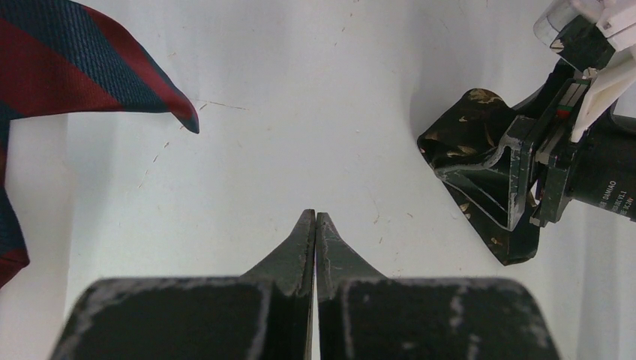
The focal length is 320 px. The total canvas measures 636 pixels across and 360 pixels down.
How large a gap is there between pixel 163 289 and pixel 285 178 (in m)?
0.209

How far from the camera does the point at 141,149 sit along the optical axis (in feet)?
0.664

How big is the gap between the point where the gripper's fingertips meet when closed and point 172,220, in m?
0.113

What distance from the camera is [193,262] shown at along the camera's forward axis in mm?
216

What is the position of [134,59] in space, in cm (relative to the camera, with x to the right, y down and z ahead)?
(-7.2, -4.7, 12.4)

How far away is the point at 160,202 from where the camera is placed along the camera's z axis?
0.207 metres

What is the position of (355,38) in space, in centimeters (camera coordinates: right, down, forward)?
(2.9, -11.8, 26.6)

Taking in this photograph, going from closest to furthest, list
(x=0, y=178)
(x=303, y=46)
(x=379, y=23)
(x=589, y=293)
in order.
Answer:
1. (x=0, y=178)
2. (x=303, y=46)
3. (x=379, y=23)
4. (x=589, y=293)

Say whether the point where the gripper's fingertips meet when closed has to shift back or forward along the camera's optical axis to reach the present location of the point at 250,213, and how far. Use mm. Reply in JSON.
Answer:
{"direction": "forward", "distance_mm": 82}

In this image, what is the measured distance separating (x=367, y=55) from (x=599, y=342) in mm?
484

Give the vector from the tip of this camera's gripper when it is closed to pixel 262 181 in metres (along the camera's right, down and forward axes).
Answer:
(-0.039, -0.017, 0.086)

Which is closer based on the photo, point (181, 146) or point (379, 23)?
point (181, 146)

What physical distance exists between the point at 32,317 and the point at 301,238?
7.18 inches

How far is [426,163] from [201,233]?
0.203 metres

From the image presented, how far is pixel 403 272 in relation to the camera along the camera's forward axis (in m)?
0.289

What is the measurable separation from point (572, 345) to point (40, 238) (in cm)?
55.0

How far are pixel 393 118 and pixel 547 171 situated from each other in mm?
127

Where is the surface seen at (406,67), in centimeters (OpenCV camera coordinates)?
(7.7, -10.1, 28.8)

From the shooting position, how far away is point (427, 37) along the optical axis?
298mm

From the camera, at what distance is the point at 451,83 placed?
31.0cm

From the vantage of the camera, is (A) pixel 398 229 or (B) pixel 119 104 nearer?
(B) pixel 119 104

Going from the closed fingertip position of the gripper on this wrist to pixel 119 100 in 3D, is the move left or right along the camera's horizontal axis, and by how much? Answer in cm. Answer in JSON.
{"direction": "left", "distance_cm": 6.7}

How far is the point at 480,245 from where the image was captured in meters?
0.329

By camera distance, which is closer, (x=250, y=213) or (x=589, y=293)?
(x=250, y=213)

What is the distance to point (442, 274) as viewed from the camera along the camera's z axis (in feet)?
1.011

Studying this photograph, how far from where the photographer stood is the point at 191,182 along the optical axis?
21.5 centimetres

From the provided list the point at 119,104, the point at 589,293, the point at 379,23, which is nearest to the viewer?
the point at 119,104
